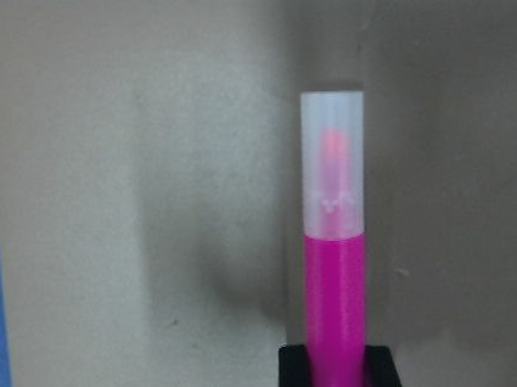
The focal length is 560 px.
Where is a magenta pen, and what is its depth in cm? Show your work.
Location: (331, 116)
Endpoints: (305, 280), (364, 280)
Apparent size = 364 - 305 = 59 px
True size ≈ 1.5 cm
Depth = focal length × true size / apparent size = 560 × 1.5 / 59 = 14.2 cm
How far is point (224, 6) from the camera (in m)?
0.16
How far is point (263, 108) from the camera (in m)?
0.16
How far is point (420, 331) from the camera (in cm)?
16.9
